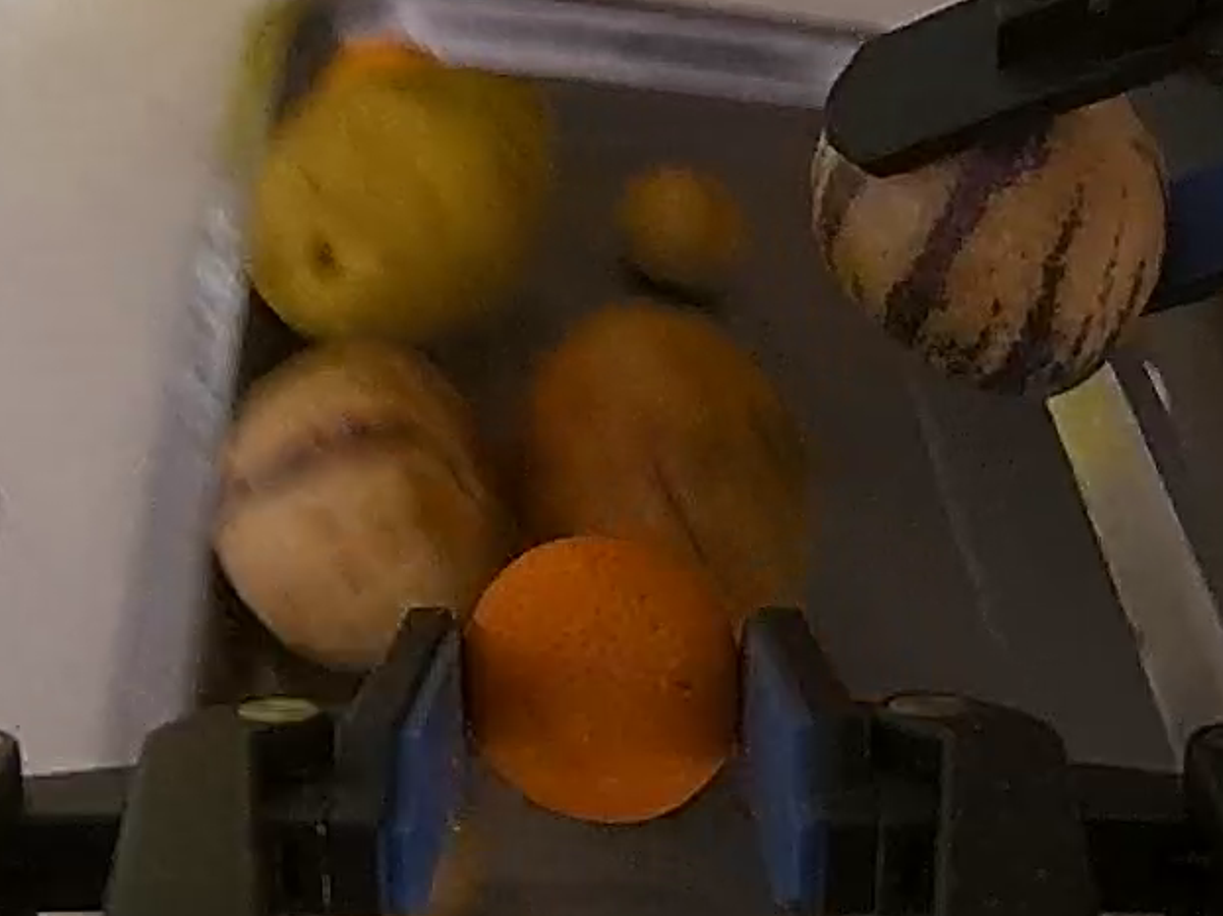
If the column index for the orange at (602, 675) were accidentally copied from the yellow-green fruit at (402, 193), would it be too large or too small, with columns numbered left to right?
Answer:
too small
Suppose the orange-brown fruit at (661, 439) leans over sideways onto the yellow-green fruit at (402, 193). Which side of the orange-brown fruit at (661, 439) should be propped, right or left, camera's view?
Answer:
left
